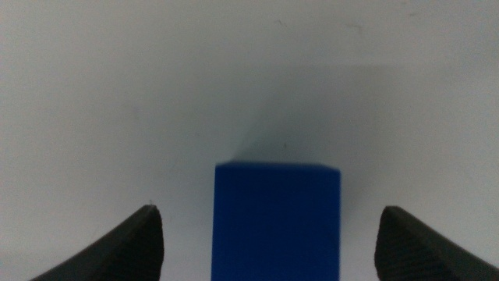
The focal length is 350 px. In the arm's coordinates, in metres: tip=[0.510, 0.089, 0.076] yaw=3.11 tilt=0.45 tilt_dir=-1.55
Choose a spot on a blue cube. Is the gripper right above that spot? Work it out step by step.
Blue cube: pixel (277, 221)
Going straight down, the gripper lands at: (265, 231)
Offset right in the picture ≈ 0.004 m
Offset up in the picture ≈ 0.003 m
Picture right, in the arm's axes = (cos(yaw), sin(yaw)) = (cos(3.11), sin(3.11)) = (-1.000, 0.032)
Picture up, in the arm's axes = (-sin(yaw), cos(yaw)) = (-0.032, -1.000)
Move = offset right * picture right + offset up * picture up = 0.004 * (-1.000, 0.032) + 0.003 * (-0.032, -1.000) = (-0.004, -0.003) m
New position = tip + move = (0.510, 0.089) + (-0.004, -0.003) = (0.506, 0.086) m
Distance to move = sqrt((-0.004)^2 + (-0.003)^2) = 0.005 m
Lined up (within 0.02 m)? 0.005 < 0.02, so yes
